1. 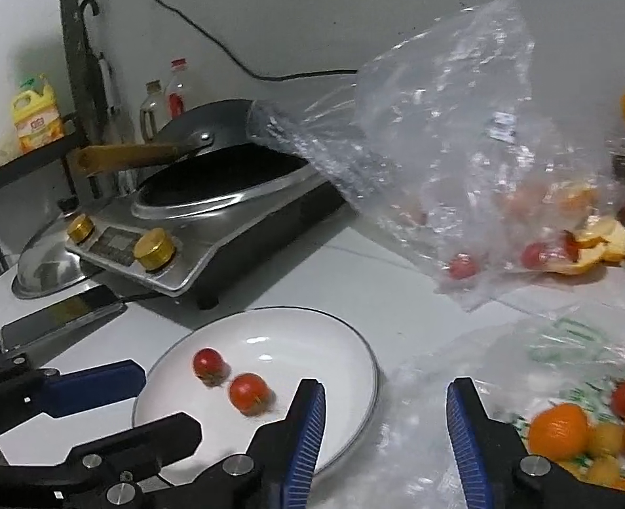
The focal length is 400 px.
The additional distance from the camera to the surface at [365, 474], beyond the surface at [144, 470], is 10 cm.
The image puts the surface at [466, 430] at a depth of 8 cm.
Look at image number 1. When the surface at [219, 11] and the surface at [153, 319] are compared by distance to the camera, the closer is the surface at [153, 319].
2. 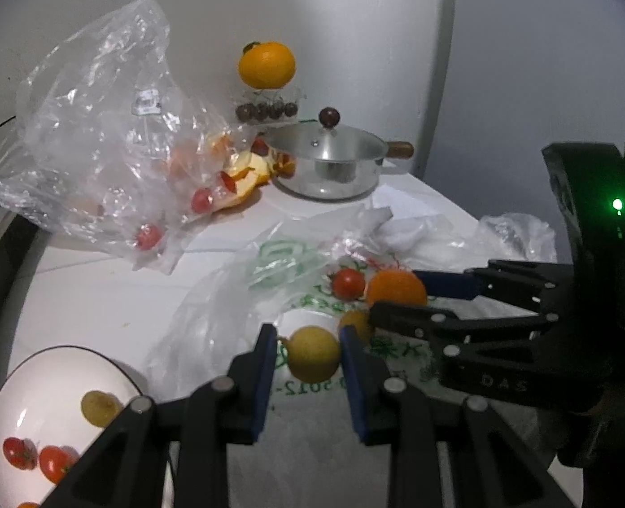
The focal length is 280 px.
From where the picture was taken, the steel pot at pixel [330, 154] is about 32 cm away.
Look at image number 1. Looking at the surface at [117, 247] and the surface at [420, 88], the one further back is the surface at [117, 247].
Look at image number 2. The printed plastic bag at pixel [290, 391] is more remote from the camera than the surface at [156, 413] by 10 cm.
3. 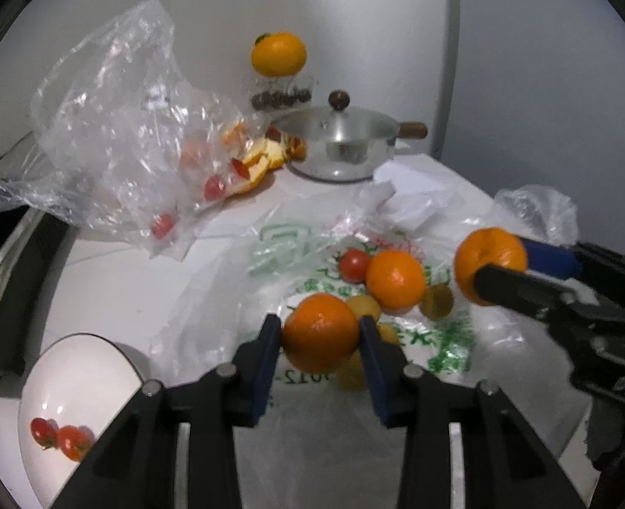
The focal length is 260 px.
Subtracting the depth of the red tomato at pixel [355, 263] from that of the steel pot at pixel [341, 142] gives 9 cm.
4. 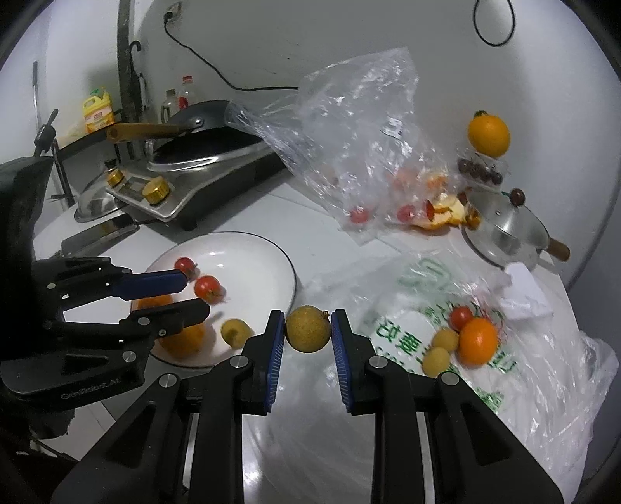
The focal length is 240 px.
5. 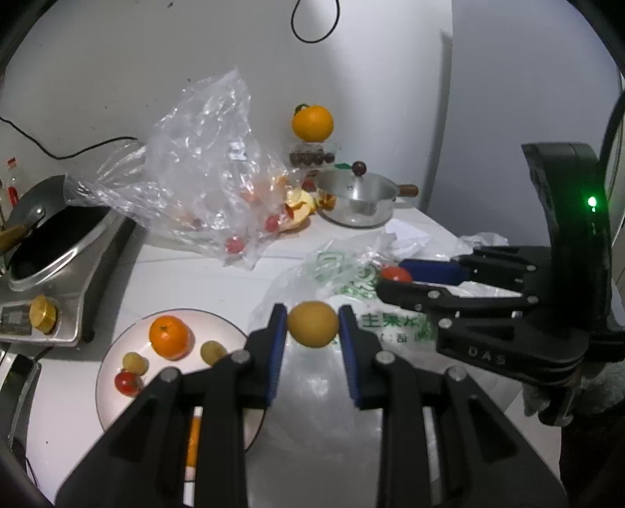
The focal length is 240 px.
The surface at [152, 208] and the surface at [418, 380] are 40 cm apart.
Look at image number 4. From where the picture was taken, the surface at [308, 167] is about 38 cm away.
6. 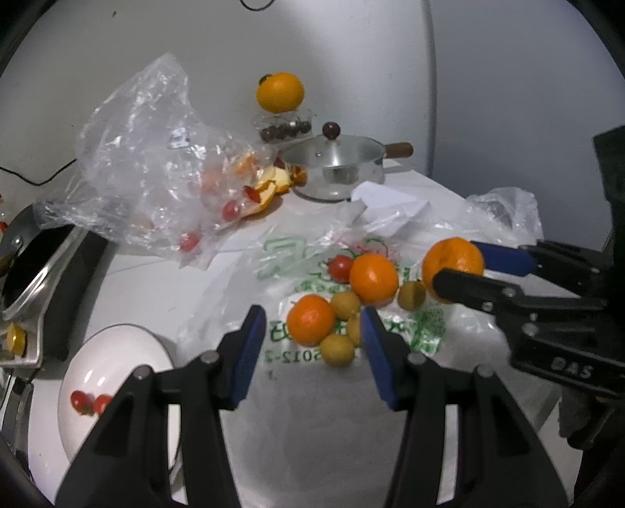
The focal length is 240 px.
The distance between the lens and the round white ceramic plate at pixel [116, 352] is 16 cm.
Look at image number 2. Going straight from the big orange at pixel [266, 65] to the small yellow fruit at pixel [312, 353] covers 43 cm.
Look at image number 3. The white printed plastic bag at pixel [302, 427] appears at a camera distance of 13 cm.
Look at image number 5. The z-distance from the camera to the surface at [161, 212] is 32 cm.
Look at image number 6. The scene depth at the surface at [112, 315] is 22 cm.
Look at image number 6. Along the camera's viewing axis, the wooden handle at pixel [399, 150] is 36 cm out.
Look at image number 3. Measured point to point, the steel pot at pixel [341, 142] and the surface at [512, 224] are 20 cm apart.
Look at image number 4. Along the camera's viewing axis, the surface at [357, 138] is 30 cm out.
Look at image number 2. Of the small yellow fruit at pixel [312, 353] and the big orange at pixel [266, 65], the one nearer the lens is the small yellow fruit.
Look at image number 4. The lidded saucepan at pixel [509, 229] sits 24 cm from the camera.
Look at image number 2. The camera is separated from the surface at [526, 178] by 37 cm.
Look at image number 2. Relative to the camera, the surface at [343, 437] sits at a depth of 14 cm.
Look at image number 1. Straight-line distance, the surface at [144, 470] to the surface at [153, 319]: 32 cm.
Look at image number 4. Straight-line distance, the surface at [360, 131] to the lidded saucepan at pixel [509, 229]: 25 cm.
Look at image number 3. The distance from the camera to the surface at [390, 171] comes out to 18 cm.
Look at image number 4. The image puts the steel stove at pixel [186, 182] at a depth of 30 cm.
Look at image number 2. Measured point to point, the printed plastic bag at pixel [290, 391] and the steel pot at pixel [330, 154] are 27 cm apart.
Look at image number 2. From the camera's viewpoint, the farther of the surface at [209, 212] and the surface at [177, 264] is the surface at [209, 212].
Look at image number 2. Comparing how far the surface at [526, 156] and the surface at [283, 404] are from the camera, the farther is the surface at [526, 156].
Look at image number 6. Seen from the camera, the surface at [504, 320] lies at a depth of 8 cm.
